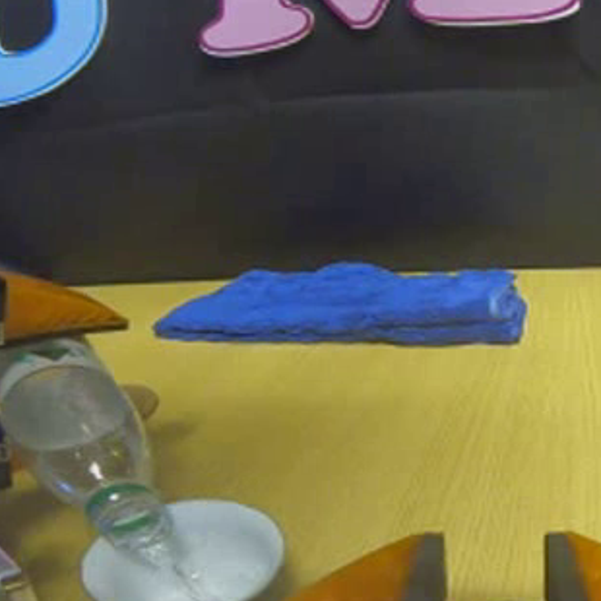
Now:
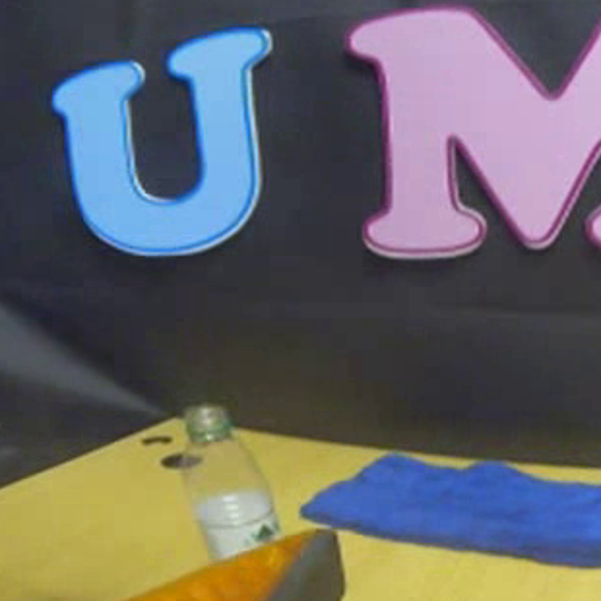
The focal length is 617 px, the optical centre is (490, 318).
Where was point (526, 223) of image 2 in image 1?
[350, 9]
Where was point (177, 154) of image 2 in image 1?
[33, 11]
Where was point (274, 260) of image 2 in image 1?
[121, 93]
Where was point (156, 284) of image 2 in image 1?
[14, 139]
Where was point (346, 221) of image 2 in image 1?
[184, 38]
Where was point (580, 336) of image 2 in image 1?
[417, 123]
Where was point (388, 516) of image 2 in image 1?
[237, 317]
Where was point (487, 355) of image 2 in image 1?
[330, 155]
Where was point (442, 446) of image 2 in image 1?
[305, 262]
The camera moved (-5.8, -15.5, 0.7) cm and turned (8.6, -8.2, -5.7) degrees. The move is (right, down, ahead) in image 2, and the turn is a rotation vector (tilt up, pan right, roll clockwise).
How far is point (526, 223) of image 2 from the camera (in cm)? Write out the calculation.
Match in image 1: (350, 9)
Lens distortion: too large to triangulate
Depth by eye ≈ 58.7 cm
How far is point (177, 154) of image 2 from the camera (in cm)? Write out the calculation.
Match in image 1: (33, 11)
Lens distortion: too large to triangulate
Depth by eye ≈ 63.7 cm
